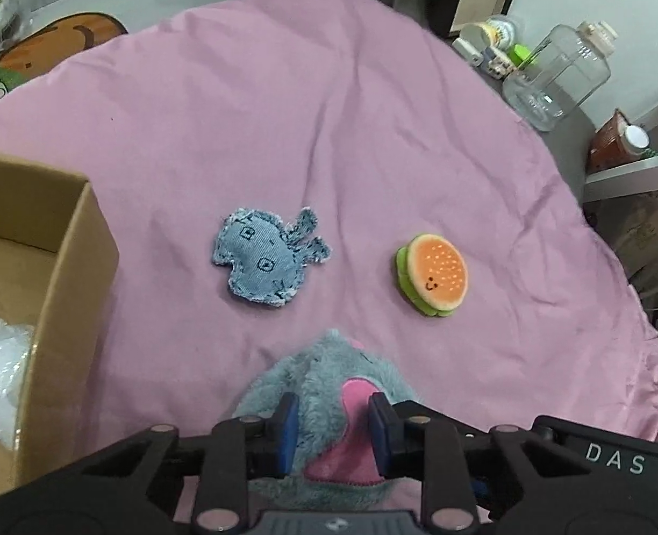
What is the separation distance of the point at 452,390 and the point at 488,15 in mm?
822

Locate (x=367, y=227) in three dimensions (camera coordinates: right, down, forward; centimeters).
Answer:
(2.9, -3.0, 30.3)

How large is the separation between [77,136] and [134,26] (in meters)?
0.97

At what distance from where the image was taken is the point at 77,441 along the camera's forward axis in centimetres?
17.5

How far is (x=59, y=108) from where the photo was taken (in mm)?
237

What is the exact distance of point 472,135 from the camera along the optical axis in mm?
407

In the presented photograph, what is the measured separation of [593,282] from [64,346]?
0.51 m

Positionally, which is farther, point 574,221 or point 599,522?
point 574,221

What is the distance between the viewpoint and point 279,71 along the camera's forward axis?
13.00 inches

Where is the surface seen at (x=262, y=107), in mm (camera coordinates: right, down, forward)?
(-55, -132, 309)

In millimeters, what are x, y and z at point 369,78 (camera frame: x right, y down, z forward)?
(39, -189, 367)

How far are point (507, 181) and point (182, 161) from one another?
32.9 centimetres

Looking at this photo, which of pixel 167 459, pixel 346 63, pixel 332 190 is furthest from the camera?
pixel 346 63

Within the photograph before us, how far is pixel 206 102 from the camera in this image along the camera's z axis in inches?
11.49

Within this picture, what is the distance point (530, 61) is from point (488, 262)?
1.458 feet

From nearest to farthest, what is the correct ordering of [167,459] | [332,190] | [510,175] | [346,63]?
[167,459] → [332,190] → [346,63] → [510,175]

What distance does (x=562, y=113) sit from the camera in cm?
55.6

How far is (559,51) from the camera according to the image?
492 mm

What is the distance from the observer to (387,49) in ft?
1.32

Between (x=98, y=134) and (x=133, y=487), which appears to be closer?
(x=133, y=487)

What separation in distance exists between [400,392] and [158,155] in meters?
0.22

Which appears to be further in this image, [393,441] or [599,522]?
[393,441]

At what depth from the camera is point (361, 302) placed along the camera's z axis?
278 mm
